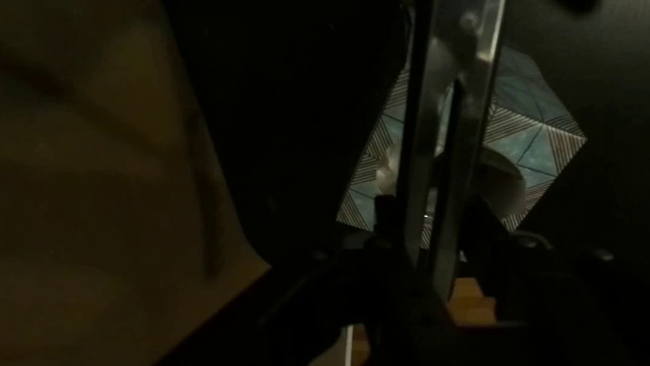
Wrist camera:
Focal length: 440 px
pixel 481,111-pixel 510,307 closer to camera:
pixel 510,307
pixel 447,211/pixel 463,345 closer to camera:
pixel 463,345
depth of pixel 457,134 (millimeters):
148
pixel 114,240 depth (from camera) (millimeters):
290
